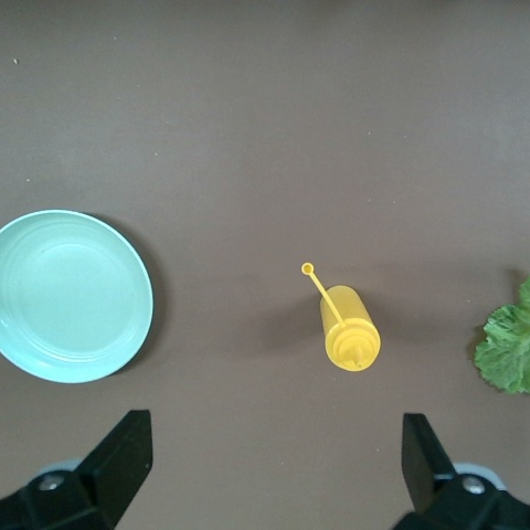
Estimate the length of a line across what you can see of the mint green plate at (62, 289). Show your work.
Real span ≈ 19.6 cm
Opposite edges: (4, 355), (122, 237)
Apparent span = √((122 − 4)² + (355 − 237)²) = 167 px
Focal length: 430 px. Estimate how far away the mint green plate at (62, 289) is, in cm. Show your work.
Depth = focal length × real span / apparent span = 430 × 19.6 / 167 = 50.5 cm
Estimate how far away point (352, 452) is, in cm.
53.6
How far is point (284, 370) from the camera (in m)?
0.517
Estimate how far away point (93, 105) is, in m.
0.466
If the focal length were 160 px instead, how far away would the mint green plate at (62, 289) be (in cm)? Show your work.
Depth = focal length × real span / apparent span = 160 × 19.6 / 167 = 18.8 cm
